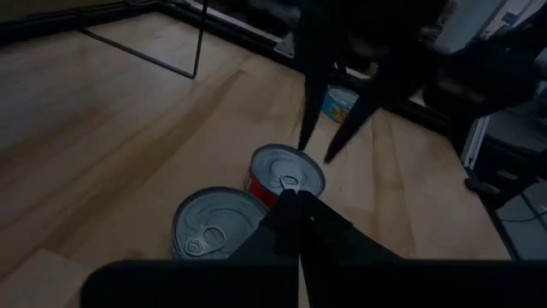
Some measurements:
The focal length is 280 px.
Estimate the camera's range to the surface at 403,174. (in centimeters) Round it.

roughly 43 cm

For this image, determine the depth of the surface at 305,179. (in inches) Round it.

roughly 12 in

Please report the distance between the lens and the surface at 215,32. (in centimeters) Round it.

roughly 63 cm

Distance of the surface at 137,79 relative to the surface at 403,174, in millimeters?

roughly 425 mm

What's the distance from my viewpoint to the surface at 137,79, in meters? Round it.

roughly 0.39 m

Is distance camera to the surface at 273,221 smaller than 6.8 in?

yes

